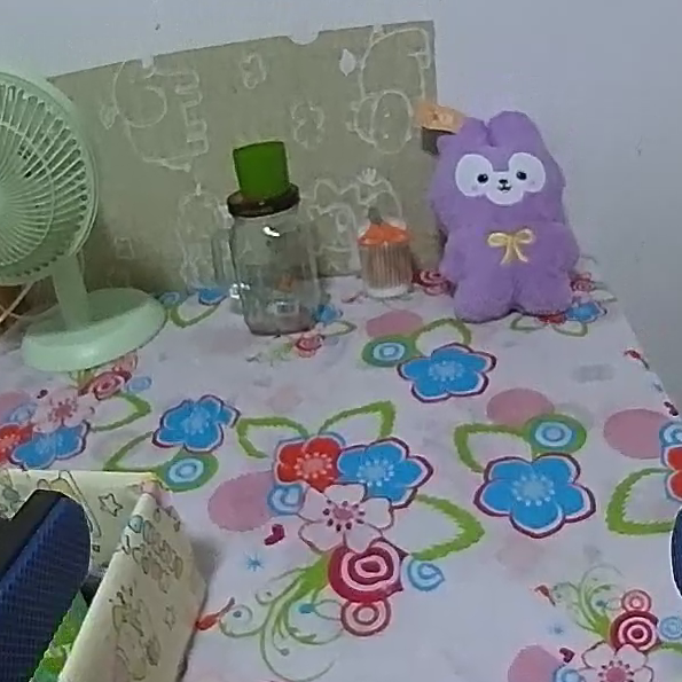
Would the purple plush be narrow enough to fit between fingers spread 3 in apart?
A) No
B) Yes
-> A
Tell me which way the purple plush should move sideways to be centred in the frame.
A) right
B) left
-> B
